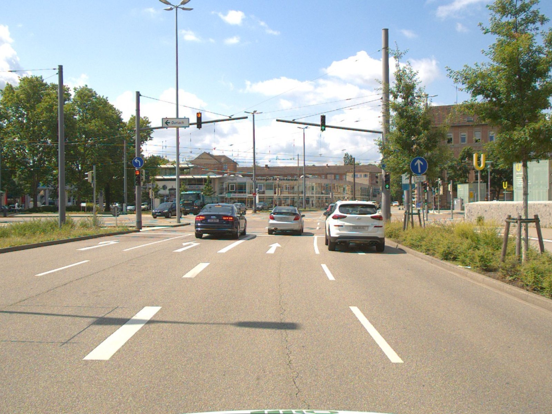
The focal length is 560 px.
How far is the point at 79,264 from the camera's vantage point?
13.3 m

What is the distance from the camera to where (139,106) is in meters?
30.6

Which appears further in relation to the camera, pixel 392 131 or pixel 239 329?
pixel 392 131

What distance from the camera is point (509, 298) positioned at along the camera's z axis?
9562mm

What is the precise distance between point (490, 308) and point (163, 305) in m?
5.00

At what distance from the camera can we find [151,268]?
1289cm

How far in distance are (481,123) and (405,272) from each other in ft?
11.8

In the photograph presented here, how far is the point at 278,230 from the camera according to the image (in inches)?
1073

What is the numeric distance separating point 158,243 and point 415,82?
12.0 meters

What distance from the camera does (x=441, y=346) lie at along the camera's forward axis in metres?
6.31

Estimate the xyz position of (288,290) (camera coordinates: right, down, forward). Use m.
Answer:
(0.22, 1.43, 10.04)

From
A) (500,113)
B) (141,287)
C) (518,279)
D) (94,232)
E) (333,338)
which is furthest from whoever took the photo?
(94,232)

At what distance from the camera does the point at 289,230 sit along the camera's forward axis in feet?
89.0

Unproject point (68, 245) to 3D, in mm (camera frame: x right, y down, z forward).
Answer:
(-7213, 1258, 19215)

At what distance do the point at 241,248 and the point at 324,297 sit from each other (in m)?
9.78

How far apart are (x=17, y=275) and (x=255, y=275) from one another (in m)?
4.89

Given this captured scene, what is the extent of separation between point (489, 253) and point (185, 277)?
6710 mm

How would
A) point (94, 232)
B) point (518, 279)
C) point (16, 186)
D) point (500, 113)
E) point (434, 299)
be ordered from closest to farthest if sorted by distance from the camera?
point (434, 299) < point (518, 279) < point (500, 113) < point (94, 232) < point (16, 186)

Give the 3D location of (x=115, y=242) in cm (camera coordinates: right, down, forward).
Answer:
(-609, 127, 2099)

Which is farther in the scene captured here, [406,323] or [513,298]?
[513,298]

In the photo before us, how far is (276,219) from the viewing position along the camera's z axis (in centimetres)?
2720

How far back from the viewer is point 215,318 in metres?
7.54

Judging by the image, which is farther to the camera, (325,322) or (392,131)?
(392,131)
